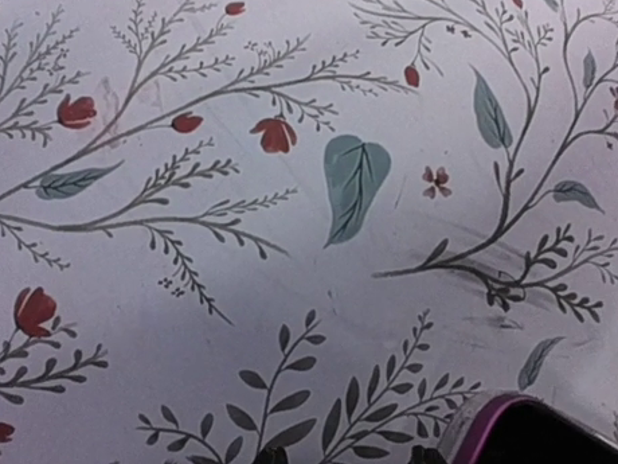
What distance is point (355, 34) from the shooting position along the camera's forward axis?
14.0cm

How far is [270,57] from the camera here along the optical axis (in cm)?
13.0

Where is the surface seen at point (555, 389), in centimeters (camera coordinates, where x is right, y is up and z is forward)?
(7.7, -5.0, 12.4)

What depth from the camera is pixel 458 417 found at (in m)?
0.113

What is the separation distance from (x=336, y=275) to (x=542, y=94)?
11.3cm

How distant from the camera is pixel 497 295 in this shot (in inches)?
4.99

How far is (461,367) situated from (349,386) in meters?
0.033

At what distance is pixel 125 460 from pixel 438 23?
0.169m

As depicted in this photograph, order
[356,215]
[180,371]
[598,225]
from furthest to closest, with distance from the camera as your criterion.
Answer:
[598,225] > [356,215] > [180,371]

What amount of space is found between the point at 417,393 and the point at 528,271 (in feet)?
0.179

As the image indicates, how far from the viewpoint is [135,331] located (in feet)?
0.330

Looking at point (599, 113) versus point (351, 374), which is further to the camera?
point (599, 113)

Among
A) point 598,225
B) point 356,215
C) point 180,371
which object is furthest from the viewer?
point 598,225

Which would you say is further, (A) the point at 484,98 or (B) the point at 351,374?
(A) the point at 484,98

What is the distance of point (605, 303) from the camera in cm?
13.8

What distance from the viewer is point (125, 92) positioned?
0.116 meters

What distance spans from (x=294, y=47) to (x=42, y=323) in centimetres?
10.4

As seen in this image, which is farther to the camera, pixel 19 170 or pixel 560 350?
pixel 560 350

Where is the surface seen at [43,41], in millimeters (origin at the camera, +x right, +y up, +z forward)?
(-80, 56, 113)

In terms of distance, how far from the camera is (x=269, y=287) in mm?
111

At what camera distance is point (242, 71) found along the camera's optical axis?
126 mm

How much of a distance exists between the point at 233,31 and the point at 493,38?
0.331 feet

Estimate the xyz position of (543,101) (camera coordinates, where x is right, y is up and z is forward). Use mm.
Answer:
(90, 51, 156)
